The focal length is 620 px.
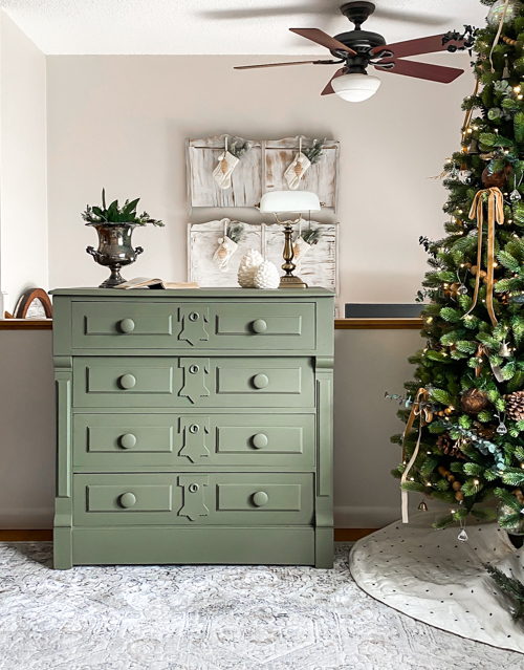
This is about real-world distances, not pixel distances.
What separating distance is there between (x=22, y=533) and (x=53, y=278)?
250 cm

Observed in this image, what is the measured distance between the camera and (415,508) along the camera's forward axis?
268 centimetres

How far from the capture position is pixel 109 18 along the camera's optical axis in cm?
395

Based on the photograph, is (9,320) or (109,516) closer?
(109,516)

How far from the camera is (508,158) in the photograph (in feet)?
6.07

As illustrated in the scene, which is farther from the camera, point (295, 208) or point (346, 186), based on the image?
point (346, 186)

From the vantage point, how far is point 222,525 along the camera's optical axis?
2.29 m

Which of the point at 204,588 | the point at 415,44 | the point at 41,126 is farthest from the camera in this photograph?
the point at 41,126

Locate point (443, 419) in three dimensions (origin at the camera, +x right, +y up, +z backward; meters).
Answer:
(0.57, -0.27, -1.97)

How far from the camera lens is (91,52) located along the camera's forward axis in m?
4.66

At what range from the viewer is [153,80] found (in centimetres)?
473

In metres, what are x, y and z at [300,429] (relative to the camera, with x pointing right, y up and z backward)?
(0.14, -0.34, -2.27)

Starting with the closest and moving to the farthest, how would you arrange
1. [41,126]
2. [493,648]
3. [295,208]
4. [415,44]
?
[493,648]
[295,208]
[415,44]
[41,126]

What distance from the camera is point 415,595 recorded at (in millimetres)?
2012

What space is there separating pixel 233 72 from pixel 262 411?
3.37m

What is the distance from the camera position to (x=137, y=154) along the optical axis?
15.7ft

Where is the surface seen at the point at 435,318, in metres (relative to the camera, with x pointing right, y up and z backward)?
(0.58, 0.06, -2.07)

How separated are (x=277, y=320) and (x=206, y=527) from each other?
2.64 ft

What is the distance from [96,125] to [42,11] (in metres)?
1.01

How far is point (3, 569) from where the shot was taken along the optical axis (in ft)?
7.54

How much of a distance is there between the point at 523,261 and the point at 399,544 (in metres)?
1.19

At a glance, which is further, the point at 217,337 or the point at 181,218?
the point at 181,218

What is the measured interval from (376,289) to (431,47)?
200cm
